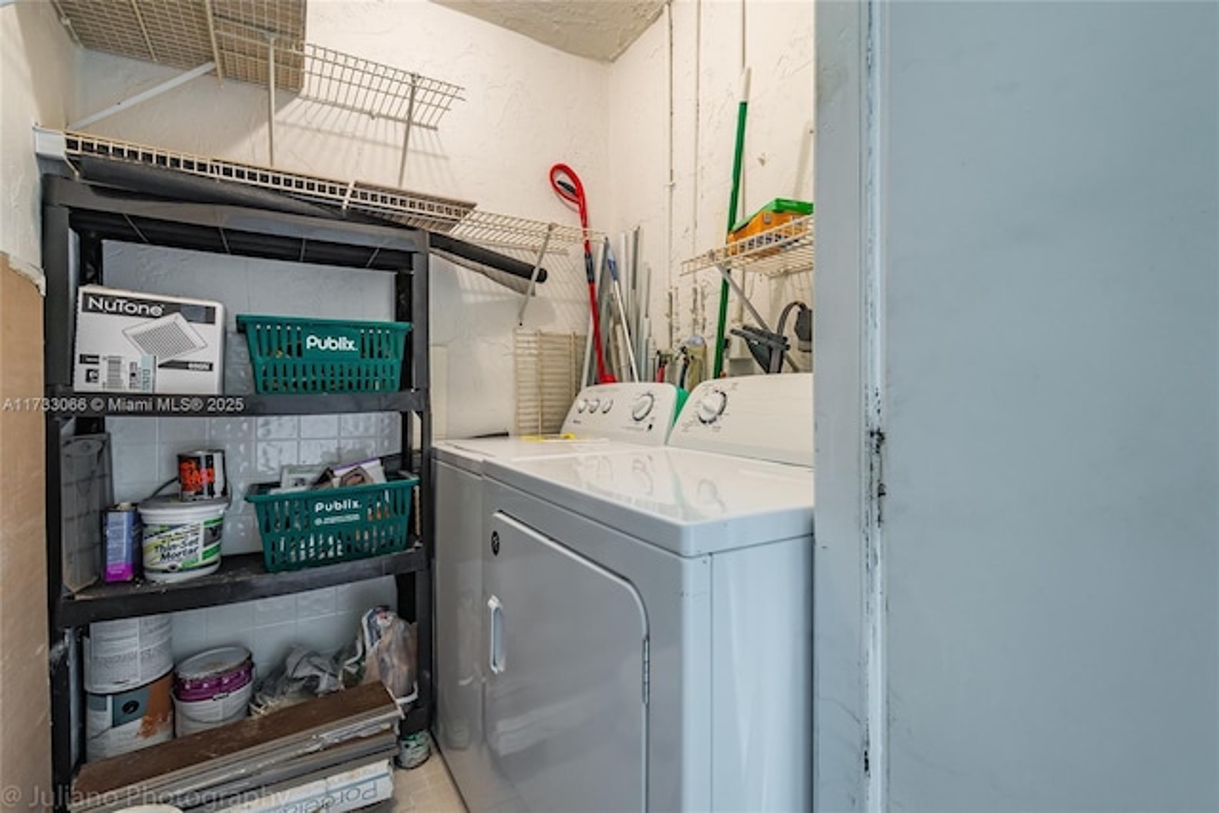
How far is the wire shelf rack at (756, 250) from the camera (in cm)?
152.5
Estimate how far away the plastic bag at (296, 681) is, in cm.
178.1
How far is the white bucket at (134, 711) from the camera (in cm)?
150.9
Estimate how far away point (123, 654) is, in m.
1.50
